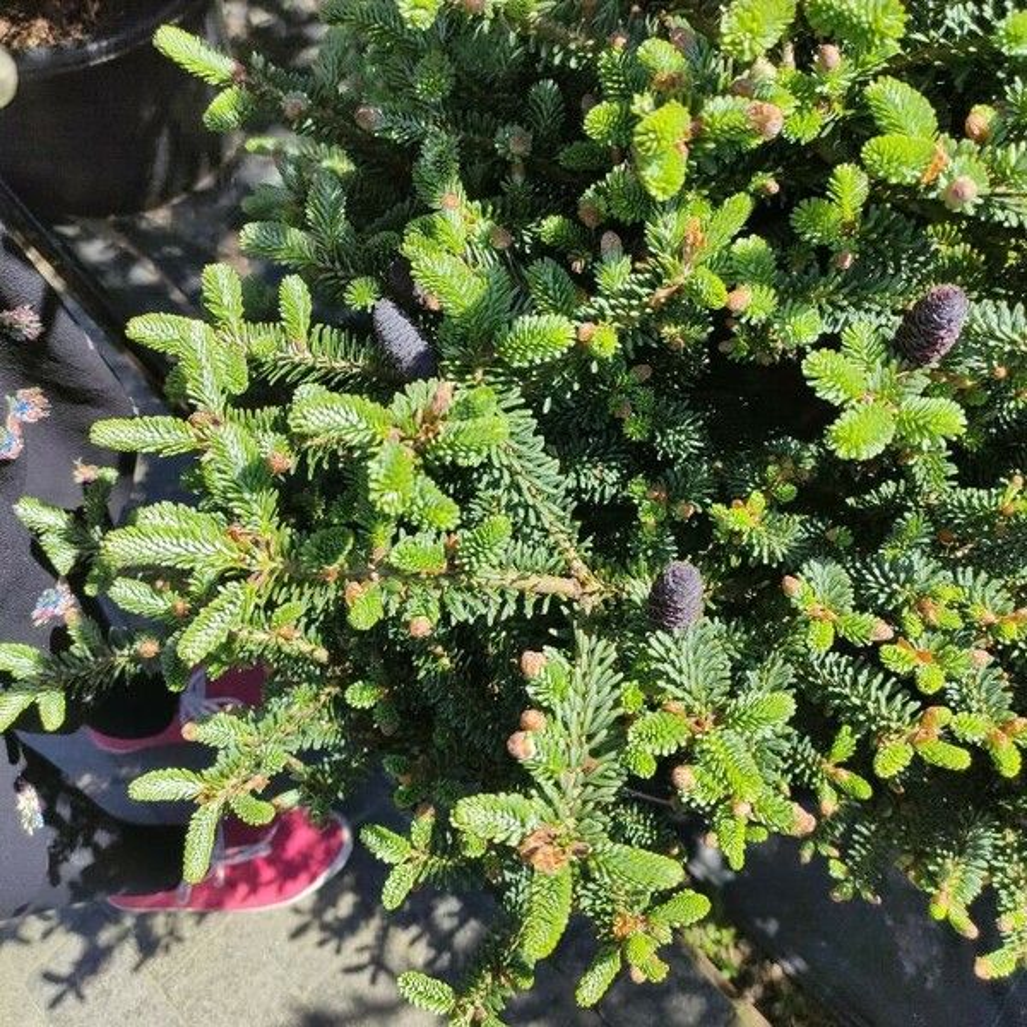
Say the depth of the shoe sole near column 269, row 906. Answer in millimetres. Spell it out.
Answer: One thousand one hundred ninety-five millimetres
Which is farther out, the shoe near column 257, row 868 or the point at column 682, row 320?
Answer: The shoe near column 257, row 868
please estimate depth for the purple pine cone near column 933, row 326
Answer in millimetres. Spell it out.
Answer: Six hundred ninety-nine millimetres
Quick one: depth of the point at column 1012, row 836? Answer in millimetres. Spell it out.
Answer: Eight hundred sixteen millimetres
